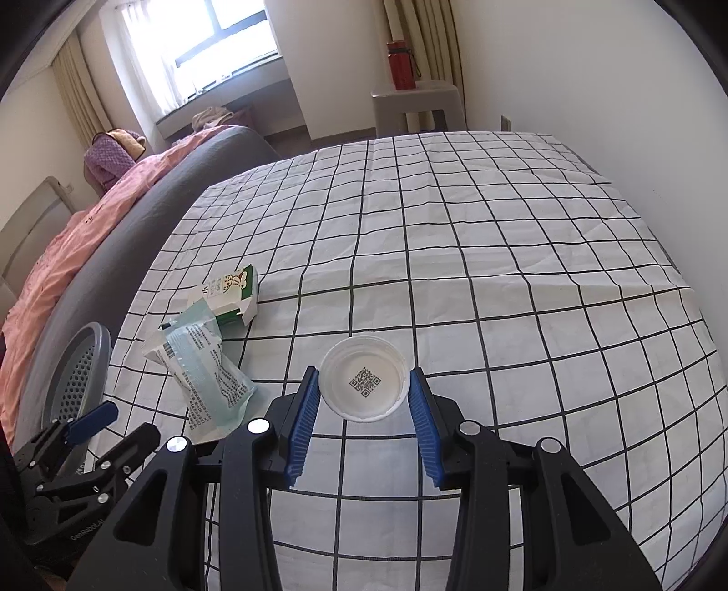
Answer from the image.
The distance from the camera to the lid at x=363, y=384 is 4.8 inches.
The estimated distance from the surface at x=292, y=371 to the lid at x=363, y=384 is 3.6 inches.
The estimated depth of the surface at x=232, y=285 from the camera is 9.0 inches.
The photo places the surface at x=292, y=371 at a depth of 7.7 inches.
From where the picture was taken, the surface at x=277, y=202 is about 14.6 inches away.
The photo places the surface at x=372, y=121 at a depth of 62.7 inches.
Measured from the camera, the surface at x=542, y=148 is 13.4 inches away.
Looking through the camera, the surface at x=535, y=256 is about 8.4 inches away.
